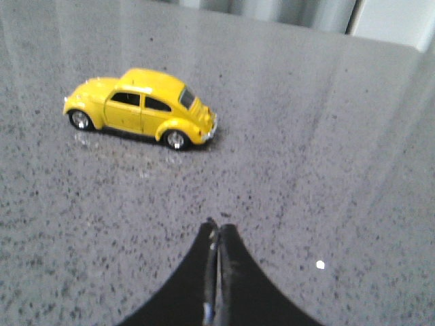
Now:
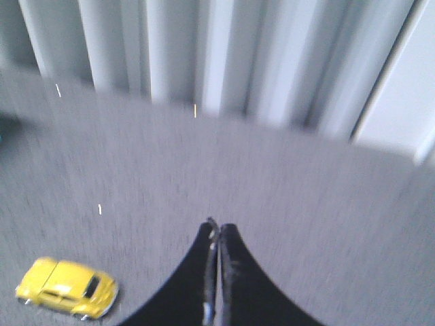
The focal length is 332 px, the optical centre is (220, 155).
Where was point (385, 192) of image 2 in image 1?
[393, 65]
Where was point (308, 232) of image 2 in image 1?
[314, 79]
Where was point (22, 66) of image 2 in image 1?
out of view
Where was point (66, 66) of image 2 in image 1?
out of view
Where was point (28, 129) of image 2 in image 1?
out of view
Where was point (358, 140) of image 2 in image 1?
[356, 35]
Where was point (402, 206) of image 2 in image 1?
[414, 73]
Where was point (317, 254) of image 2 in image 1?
[327, 92]
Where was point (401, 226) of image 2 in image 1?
[418, 84]
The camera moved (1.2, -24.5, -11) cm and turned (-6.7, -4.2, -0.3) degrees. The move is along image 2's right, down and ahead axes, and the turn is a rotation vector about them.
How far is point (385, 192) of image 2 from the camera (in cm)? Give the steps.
In image 1: (393, 65)
Lens distortion: small
Corrected for the turn = (393, 65) rotated by (6.7, 4.2, 0.3) degrees = (434, 18)
Parallax in y = 18 − 192 = -174 px
Pixels from centre = 18 − 155 = -137 px
Depth = (focal length × move down − pixels from centre × move ahead) / parallax = (332 × (-24.5) − (-137) × (-11)) / (-174) = (-8134 − 1507) / (-174) = -9641 / (-174) = 55.4 cm
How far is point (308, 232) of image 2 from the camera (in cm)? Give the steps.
In image 1: (314, 79)
Lens distortion: small
Corrected for the turn = (314, 79) rotated by (6.7, 4.2, 0.3) degrees = (345, 35)
Parallax in y = 35 − 232 = -197 px
Pixels from centre = 35 − 155 = -120 px
Depth = (focal length × move down − pixels from centre × move ahead) / parallax = (332 × (-24.5) − (-120) × (-11)) / (-197) = (-8134 − 1320) / (-197) = -9454 / (-197) = 48.0 cm
